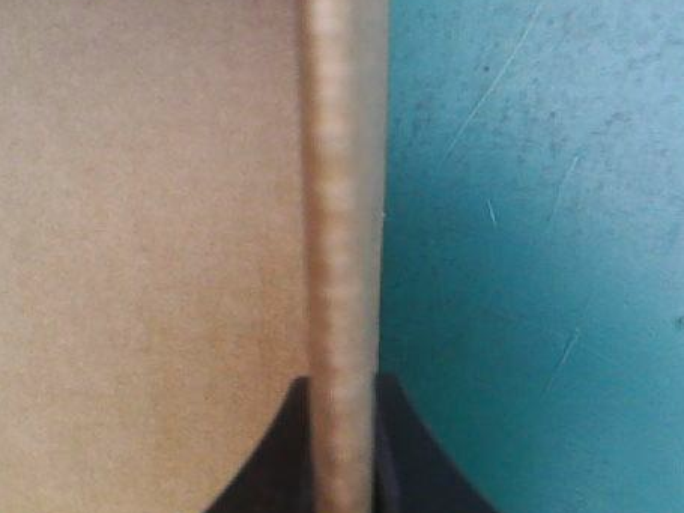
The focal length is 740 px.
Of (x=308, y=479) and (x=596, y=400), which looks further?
(x=596, y=400)

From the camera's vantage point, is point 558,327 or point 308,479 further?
point 558,327

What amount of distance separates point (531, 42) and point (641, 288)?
9.9 centimetres

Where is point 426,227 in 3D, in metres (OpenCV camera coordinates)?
(0.033, -0.011, 0.293)

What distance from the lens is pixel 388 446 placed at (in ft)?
0.31

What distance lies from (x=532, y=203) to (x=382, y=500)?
212 millimetres

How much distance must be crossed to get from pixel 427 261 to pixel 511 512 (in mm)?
98

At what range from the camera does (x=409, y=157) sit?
11.65 inches

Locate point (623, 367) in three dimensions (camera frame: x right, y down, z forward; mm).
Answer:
(100, 40, 269)

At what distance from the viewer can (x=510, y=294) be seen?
28.2 centimetres

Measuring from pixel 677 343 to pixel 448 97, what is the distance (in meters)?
0.12

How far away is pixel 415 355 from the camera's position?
29.4cm

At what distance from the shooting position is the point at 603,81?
0.891 feet

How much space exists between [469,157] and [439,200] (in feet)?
0.07

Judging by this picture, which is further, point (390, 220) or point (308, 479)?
point (390, 220)

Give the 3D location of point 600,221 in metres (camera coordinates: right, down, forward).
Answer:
(0.094, -0.013, 0.272)

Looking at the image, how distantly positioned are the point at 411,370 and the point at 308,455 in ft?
0.67

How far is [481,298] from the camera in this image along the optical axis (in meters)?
0.29

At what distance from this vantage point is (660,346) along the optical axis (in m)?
0.26

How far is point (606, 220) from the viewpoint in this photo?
27.1 centimetres

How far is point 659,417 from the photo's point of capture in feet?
0.87
